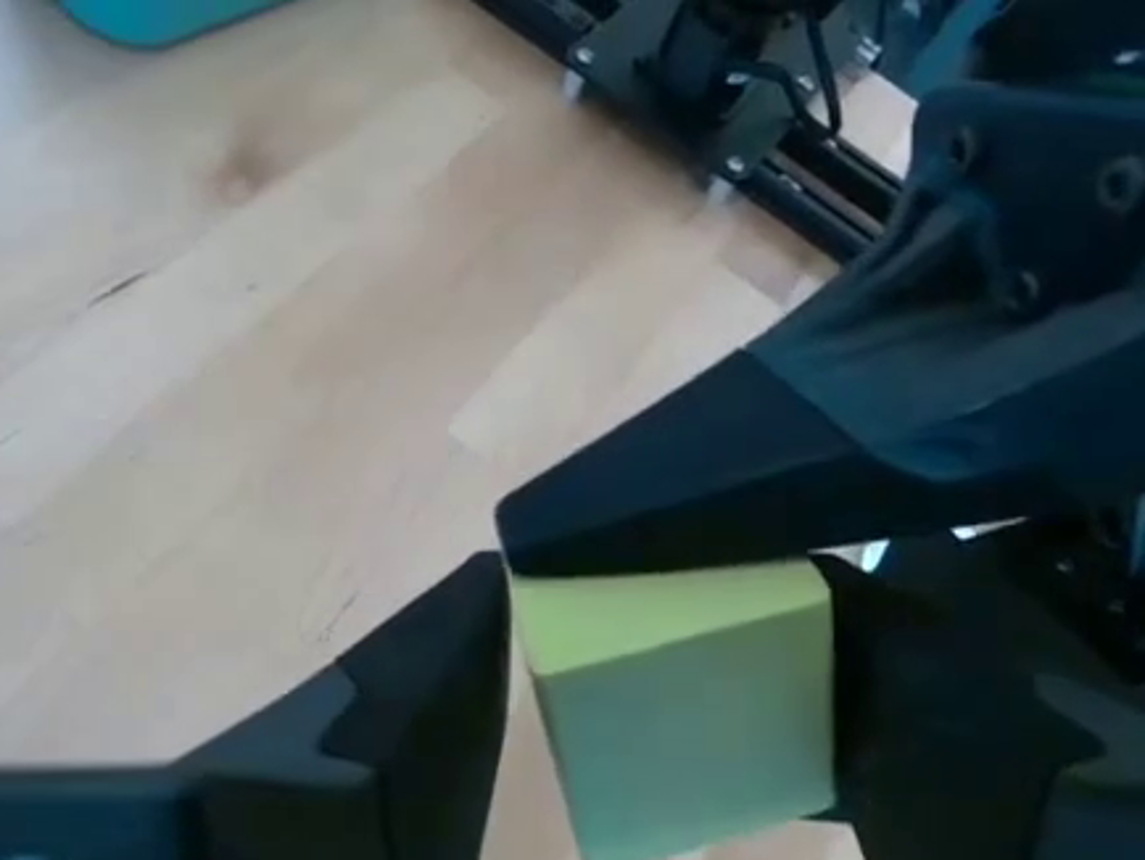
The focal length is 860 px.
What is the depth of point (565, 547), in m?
0.096
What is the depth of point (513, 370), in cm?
40.3
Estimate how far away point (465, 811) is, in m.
0.089
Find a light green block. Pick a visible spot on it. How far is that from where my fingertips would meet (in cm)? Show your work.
Where the fingertips would meet: pixel (655, 613), depth: about 10.9 cm
Light green block: pixel (676, 658), depth: about 8.7 cm
Forward = object depth - fingertip depth = 8.7 - 10.9 = -2.2 cm
Right of the fingertips: about 0.0 cm
Down from the fingertips: about 0.1 cm
Straight-line distance = sqrt(forward^2 + right^2 + down^2) = sqrt((-2.2)^2 + 0.0^2 + 0.1^2) = 2.2 cm
